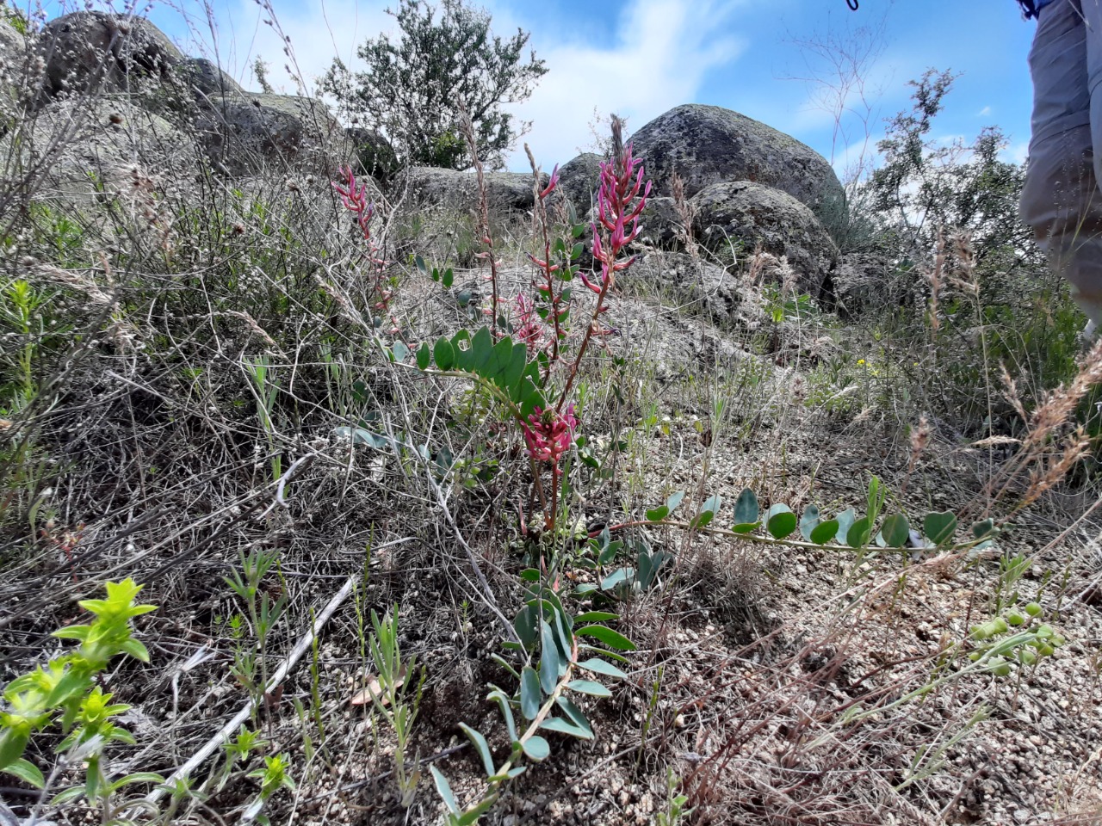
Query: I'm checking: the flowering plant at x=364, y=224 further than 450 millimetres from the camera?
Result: yes
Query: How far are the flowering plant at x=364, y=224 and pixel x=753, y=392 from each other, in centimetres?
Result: 50.5 centimetres
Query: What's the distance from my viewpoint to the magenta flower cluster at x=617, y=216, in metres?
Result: 0.464 metres
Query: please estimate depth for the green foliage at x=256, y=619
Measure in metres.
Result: 0.413 metres
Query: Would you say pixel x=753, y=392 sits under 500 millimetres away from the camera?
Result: no
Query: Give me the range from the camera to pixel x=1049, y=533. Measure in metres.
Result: 0.635 metres
